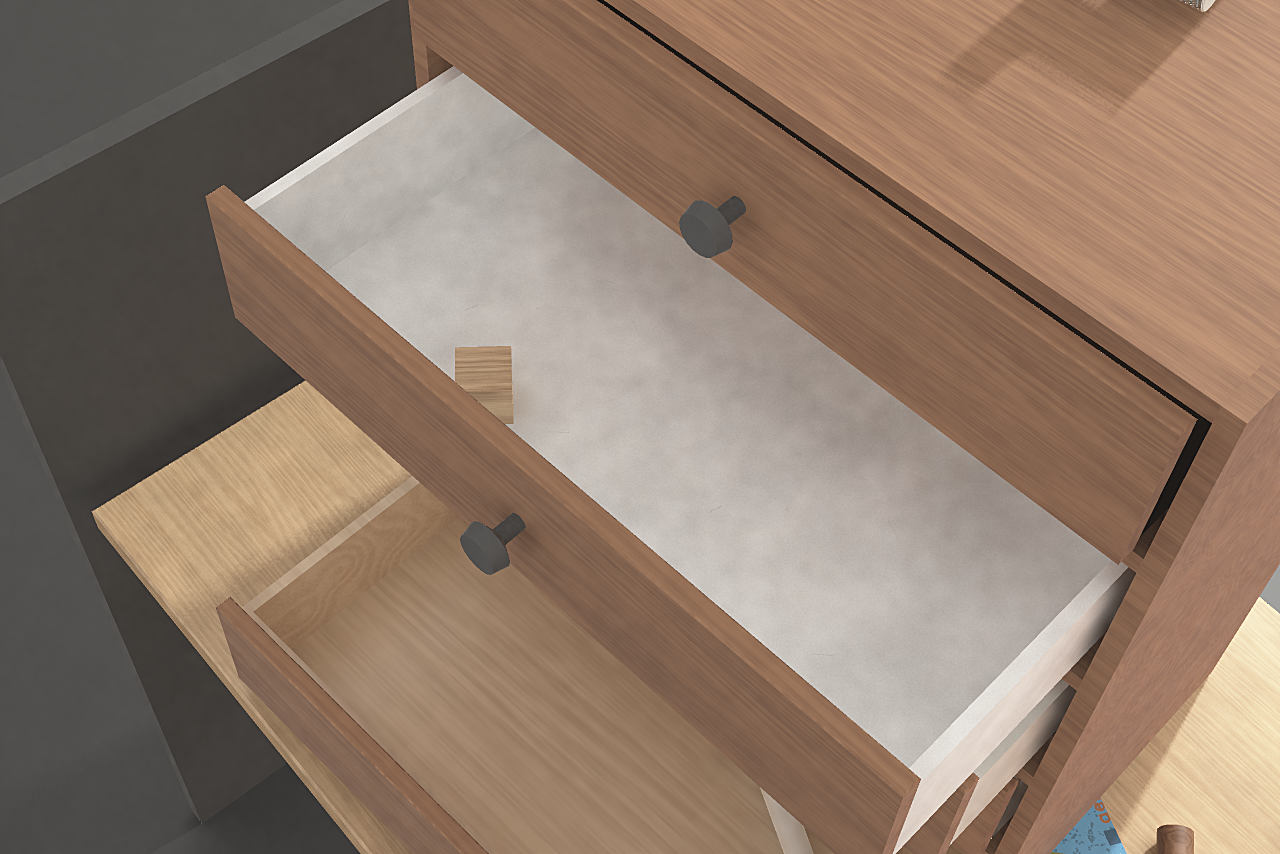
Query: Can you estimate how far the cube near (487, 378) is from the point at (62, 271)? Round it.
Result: 42 cm.
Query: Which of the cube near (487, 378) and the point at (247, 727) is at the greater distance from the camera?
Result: The point at (247, 727).
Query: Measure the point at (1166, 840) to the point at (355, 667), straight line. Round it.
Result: 57 cm.
